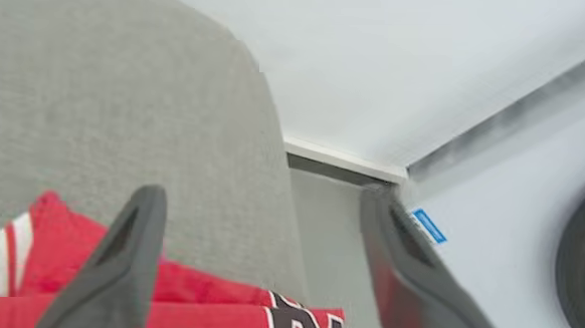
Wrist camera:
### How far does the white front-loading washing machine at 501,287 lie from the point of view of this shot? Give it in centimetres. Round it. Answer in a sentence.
Seen from the camera, the white front-loading washing machine at 501,287 lies at a depth of 78 cm.

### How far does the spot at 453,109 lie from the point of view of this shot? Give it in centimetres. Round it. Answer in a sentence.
Seen from the camera, the spot at 453,109 lies at a depth of 73 cm.

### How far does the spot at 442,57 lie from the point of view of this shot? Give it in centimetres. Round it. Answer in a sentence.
Seen from the camera, the spot at 442,57 lies at a depth of 64 cm.

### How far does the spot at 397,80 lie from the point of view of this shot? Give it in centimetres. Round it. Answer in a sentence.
Seen from the camera, the spot at 397,80 lies at a depth of 67 cm.

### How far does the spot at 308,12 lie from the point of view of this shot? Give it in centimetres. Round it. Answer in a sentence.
Seen from the camera, the spot at 308,12 lies at a depth of 56 cm.

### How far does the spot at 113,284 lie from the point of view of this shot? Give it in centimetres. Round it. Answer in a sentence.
Seen from the camera, the spot at 113,284 lies at a depth of 8 cm.

